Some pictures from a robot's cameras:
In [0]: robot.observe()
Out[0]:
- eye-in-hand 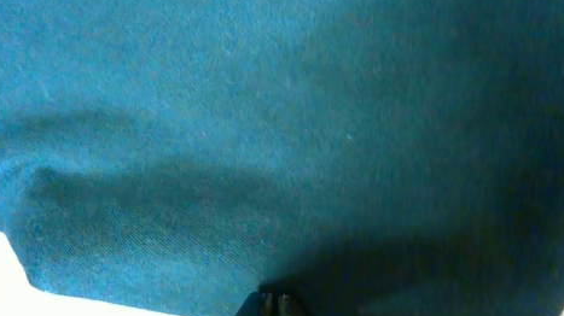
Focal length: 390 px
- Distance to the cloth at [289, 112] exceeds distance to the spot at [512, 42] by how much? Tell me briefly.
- by 22 mm
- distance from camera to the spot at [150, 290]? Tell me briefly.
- The depth is 135 mm.
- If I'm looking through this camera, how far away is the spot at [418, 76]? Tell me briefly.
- I'd estimate 103 mm.
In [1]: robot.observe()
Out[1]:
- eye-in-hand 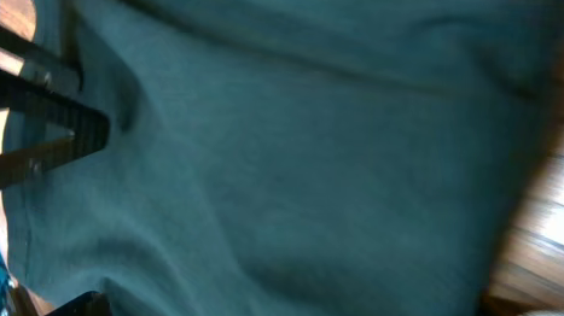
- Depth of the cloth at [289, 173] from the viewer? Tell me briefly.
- I'd estimate 119 mm.
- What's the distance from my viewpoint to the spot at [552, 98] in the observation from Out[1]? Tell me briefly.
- Around 79 mm.
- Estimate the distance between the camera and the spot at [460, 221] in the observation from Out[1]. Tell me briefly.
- It's 91 mm away.
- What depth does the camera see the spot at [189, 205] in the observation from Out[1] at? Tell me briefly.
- Depth: 150 mm.
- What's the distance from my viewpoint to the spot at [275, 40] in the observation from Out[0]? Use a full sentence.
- The camera is 114 mm from the spot at [275, 40] in the observation from Out[0].
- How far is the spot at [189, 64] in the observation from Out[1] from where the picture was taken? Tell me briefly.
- Around 140 mm.
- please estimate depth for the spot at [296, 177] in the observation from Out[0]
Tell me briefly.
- Close to 118 mm.
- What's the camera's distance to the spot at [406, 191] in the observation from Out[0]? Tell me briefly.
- Its depth is about 109 mm.
